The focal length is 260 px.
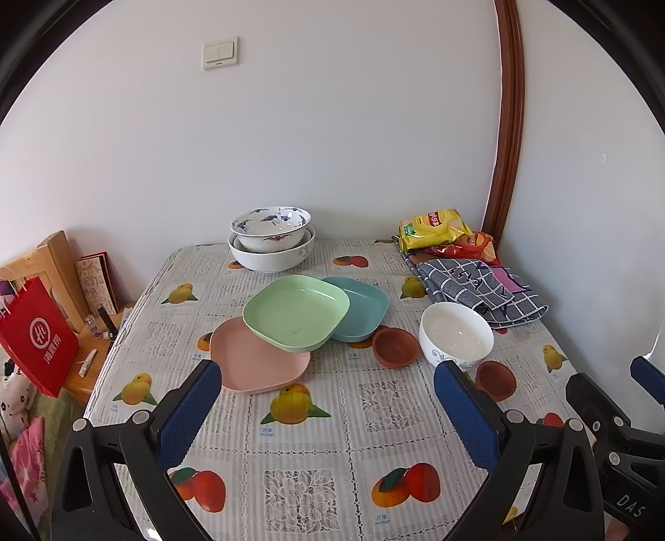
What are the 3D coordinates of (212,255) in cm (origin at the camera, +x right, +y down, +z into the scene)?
(-29.6, -8.8, 60.2)

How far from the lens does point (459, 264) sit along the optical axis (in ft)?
1.669

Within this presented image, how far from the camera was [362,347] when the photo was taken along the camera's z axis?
0.388 metres

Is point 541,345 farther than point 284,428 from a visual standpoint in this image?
Yes

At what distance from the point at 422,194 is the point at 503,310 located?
0.392 m

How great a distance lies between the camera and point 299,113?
50.2 cm

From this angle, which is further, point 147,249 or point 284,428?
point 147,249

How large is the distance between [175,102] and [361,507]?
84.7cm

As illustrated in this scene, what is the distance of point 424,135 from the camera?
21.88 inches

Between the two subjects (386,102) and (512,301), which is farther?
(386,102)

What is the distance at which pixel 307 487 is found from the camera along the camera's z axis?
216mm

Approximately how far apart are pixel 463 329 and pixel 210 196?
646 mm

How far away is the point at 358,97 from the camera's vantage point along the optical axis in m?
0.489

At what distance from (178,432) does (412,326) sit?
411 millimetres

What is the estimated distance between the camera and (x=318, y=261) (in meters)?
0.585

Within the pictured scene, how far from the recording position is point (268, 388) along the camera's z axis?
0.300 metres

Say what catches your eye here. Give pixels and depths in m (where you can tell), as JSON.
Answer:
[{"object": "folded checked cloth", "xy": [478, 287]}, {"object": "red paper bag", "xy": [35, 337]}, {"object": "wooden chair", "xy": [53, 262]}, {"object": "teal plate", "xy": [362, 306], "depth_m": 0.451}, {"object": "table", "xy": [323, 458], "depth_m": 0.247}, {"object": "white bowl", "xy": [456, 334], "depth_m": 0.372}]

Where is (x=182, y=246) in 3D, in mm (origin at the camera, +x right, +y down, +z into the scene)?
(-422, -127, 649)
